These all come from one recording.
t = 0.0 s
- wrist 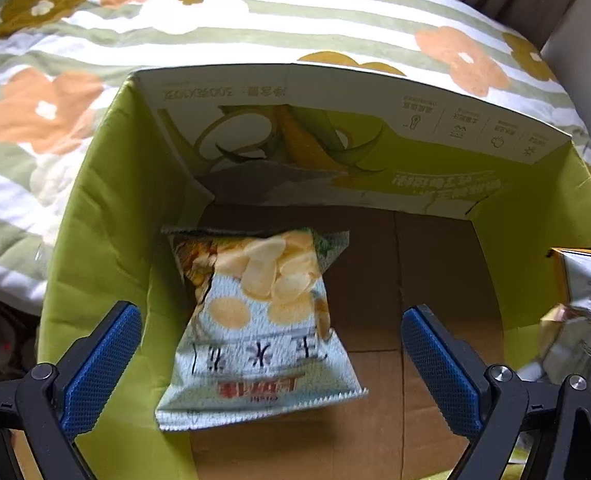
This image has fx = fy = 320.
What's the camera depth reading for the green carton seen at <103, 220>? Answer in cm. about 12.5 centimetres
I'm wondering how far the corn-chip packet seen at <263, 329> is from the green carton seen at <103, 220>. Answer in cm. about 9.3 centimetres
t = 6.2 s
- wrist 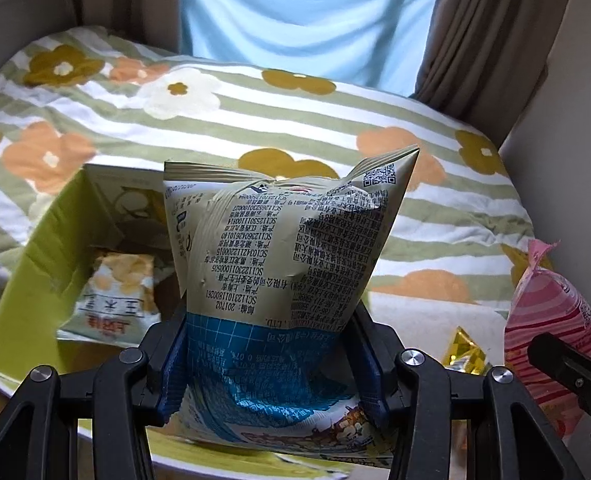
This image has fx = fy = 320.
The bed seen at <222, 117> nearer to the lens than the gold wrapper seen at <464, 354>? no
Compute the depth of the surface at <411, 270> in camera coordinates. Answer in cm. about 65.5 centimetres
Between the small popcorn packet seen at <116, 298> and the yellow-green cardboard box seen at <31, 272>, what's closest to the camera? the yellow-green cardboard box
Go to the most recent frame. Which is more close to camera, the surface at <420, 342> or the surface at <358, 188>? the surface at <358, 188>
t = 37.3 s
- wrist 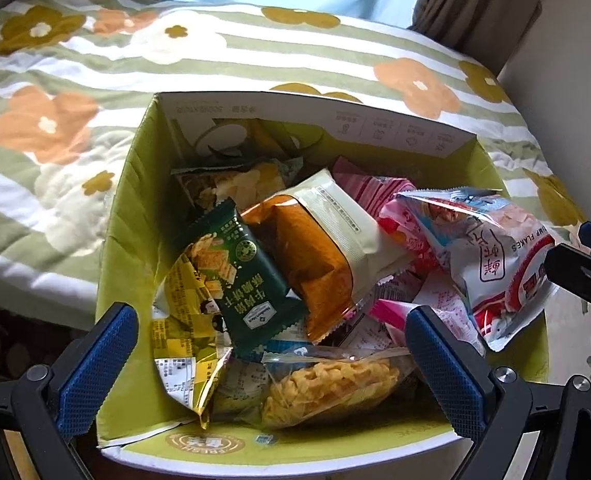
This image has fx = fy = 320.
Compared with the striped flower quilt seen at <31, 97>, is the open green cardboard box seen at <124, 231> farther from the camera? no
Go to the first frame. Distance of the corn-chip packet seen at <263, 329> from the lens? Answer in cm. about 15.6 centimetres
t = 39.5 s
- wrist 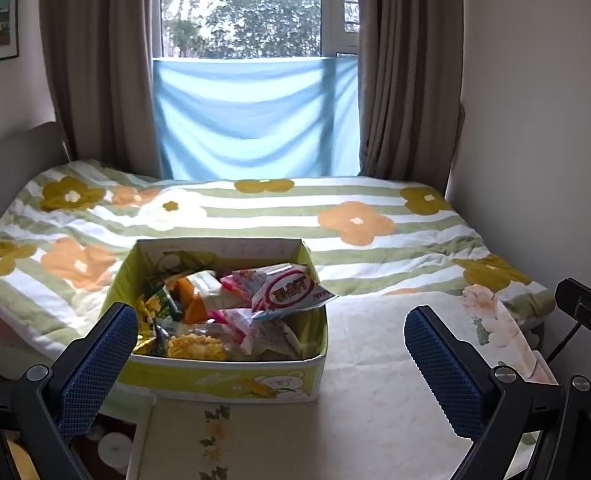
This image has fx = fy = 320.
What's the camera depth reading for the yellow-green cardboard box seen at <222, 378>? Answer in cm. about 35.8 centimetres
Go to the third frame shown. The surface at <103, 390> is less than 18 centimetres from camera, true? yes
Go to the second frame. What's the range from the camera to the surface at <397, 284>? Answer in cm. about 61.2 centimetres
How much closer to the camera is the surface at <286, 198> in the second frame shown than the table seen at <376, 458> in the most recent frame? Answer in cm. 24.9 centimetres
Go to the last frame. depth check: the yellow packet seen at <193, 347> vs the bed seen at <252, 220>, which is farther the bed
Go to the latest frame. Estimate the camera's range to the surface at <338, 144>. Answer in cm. about 168.4 centimetres
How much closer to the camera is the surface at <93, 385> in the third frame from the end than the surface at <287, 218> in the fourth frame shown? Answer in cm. 113.8 centimetres
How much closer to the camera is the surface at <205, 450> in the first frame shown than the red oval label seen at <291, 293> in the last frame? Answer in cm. 22.9 centimetres
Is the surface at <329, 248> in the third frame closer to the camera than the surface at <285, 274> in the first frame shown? no
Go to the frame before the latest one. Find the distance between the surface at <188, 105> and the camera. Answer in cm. about 22.9 centimetres
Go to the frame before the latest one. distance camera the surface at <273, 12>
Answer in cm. about 85.0 centimetres
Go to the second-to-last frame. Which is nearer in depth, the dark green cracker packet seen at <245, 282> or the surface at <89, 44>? the dark green cracker packet seen at <245, 282>
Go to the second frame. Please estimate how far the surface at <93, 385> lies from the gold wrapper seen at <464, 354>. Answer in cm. about 40.5 centimetres
